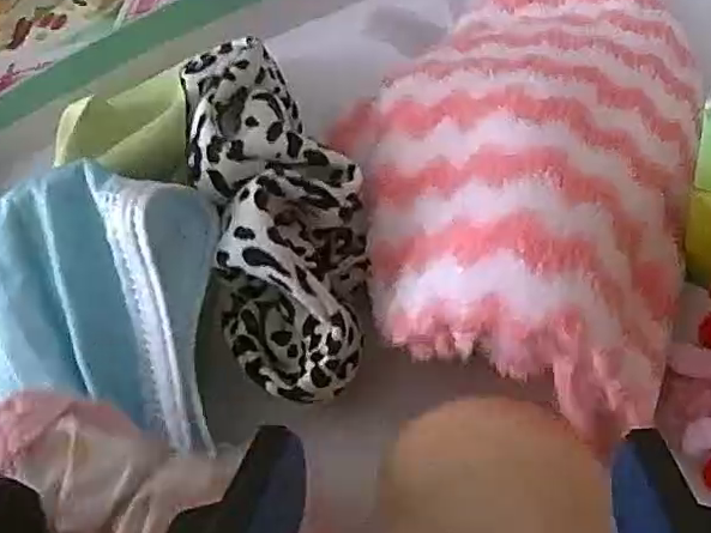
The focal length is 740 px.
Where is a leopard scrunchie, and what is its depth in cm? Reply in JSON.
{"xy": [283, 244], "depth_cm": 14.5}
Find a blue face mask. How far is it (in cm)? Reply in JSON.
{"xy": [79, 280], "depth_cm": 15.4}
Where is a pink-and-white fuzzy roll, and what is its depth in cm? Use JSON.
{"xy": [535, 197], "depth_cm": 13.7}
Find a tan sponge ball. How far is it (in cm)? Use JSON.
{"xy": [499, 520], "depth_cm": 11.9}
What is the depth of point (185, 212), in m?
0.148
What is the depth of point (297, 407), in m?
0.182
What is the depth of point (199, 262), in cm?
15.2
